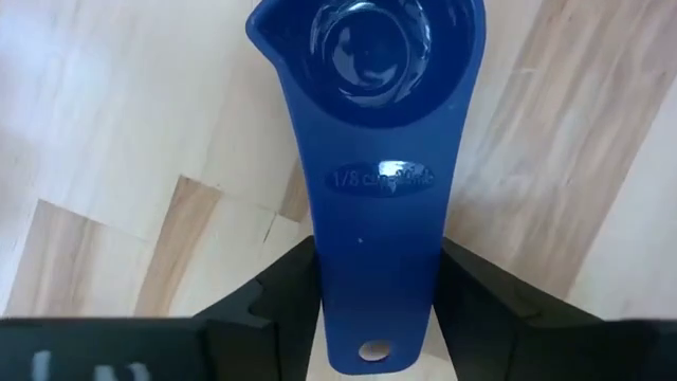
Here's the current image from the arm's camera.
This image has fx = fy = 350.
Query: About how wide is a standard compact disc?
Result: About 12 centimetres
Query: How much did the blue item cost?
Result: The photo can't show its price.
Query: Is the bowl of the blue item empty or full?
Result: The bowl looks empty.
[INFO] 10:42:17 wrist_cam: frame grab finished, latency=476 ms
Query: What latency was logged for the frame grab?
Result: 476 ms
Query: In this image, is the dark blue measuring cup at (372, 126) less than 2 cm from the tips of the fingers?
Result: no
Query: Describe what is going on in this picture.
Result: A dark blue measuring cup marked 1/8 cup lies between two black gripper fingers, with its handle toward the bottom of the view. Beneath it is a light wooden surface made of strips in pale and brown tones.
